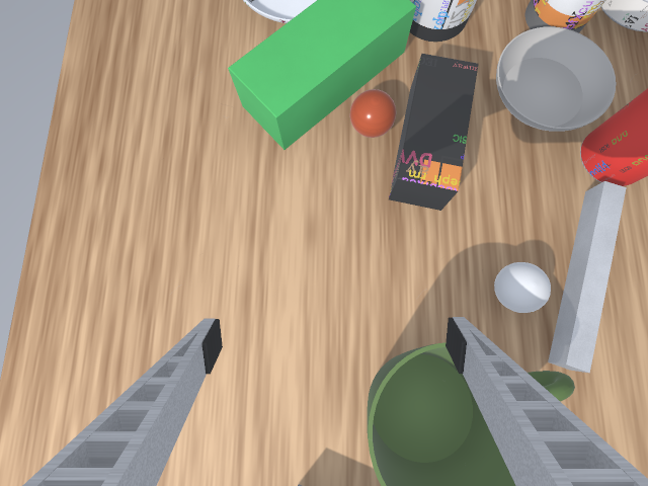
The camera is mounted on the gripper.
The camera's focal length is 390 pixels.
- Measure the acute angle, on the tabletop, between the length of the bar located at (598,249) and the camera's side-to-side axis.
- 70 deg
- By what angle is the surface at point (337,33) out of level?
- 0 deg
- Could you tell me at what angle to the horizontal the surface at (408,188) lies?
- 90 deg
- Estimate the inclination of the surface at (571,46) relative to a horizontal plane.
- 61 deg
